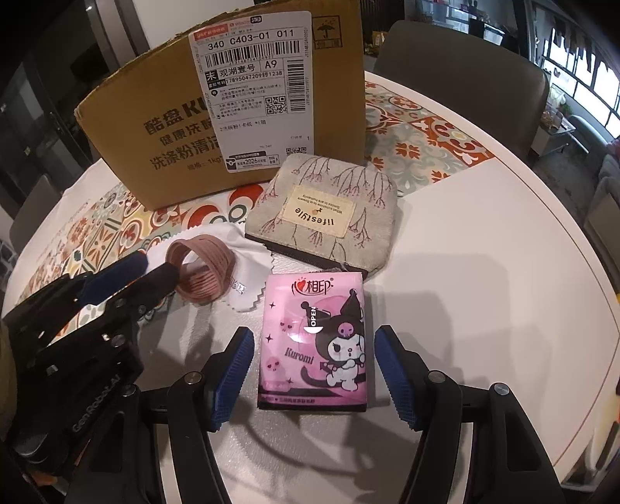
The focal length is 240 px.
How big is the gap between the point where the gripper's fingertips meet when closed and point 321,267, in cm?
4.3

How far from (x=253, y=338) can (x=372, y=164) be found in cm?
17.3

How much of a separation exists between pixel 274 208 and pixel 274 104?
0.245 feet

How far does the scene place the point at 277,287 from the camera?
12.2cm

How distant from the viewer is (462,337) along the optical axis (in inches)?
4.72

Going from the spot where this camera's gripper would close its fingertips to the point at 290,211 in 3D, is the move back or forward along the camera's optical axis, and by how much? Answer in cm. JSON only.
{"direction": "forward", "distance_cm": 3.1}

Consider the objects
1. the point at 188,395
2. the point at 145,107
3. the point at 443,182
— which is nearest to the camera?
the point at 188,395

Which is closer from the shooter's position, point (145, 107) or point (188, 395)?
point (188, 395)

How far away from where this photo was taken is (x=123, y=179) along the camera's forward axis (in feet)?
0.531

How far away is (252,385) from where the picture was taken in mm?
124

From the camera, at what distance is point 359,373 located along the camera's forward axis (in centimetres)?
9.7

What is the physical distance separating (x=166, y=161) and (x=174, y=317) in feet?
0.418

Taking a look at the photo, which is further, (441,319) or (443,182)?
(443,182)

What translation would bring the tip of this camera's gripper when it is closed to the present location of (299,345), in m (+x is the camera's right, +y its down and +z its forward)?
(-0.007, -0.001, -0.024)

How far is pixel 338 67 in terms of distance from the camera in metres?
0.110

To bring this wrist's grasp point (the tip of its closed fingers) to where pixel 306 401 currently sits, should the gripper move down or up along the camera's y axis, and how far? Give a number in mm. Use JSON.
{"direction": "down", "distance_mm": 23}

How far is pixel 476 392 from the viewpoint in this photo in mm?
65

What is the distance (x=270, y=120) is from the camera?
14.4cm

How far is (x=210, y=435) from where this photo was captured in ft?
0.361

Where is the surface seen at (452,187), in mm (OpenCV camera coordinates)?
(120, -69, 175)

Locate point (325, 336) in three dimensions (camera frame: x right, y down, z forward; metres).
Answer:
(0.005, 0.031, 0.106)

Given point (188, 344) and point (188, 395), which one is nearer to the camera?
point (188, 395)

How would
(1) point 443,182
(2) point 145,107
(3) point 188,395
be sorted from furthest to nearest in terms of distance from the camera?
(1) point 443,182
(2) point 145,107
(3) point 188,395

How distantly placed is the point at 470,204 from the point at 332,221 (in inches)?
4.79

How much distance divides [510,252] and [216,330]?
223 mm

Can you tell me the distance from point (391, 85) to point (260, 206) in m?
0.320

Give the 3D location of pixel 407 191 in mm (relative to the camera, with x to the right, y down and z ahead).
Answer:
(76, -61, 177)
